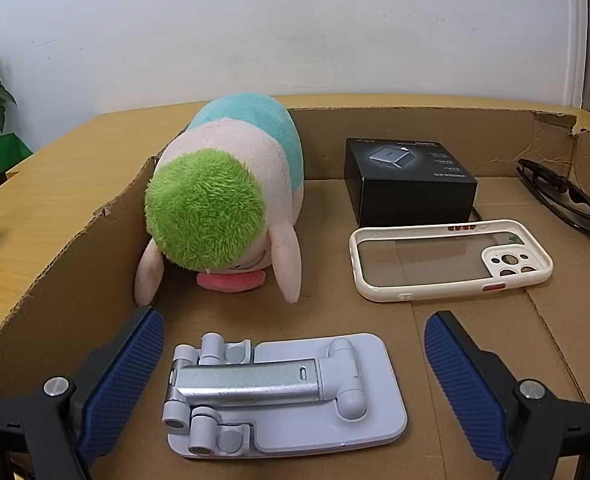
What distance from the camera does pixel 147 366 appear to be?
0.097 meters

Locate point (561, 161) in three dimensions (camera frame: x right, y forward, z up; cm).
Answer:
(32.5, 34.9, 8.8)

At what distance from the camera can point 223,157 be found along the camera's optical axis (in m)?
0.174

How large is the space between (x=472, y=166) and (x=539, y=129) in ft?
0.329

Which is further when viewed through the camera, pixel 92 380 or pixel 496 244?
pixel 496 244

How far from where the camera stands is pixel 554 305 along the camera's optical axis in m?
0.201

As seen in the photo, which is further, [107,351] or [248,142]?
[248,142]

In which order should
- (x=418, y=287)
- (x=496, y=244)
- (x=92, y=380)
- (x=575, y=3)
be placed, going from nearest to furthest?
(x=92, y=380)
(x=418, y=287)
(x=496, y=244)
(x=575, y=3)

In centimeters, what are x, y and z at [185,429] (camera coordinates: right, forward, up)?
(-4.7, 14.0, -8.4)

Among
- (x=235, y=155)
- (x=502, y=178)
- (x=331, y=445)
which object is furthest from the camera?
(x=502, y=178)

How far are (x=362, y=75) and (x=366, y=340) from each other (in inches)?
29.59

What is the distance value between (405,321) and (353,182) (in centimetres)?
14.3

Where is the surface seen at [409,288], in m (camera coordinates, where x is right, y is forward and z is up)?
(0.072, 0.221, -0.031)

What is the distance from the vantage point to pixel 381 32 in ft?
2.369

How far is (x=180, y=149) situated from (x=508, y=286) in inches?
8.97

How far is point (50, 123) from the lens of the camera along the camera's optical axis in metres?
0.849

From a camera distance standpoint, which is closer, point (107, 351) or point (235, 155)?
point (107, 351)

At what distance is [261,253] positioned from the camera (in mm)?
204

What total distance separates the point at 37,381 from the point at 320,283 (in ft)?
0.590

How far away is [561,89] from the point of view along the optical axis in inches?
29.67

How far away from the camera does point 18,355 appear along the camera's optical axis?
0.107 metres

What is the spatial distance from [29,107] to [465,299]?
116.0cm

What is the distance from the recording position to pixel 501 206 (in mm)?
315
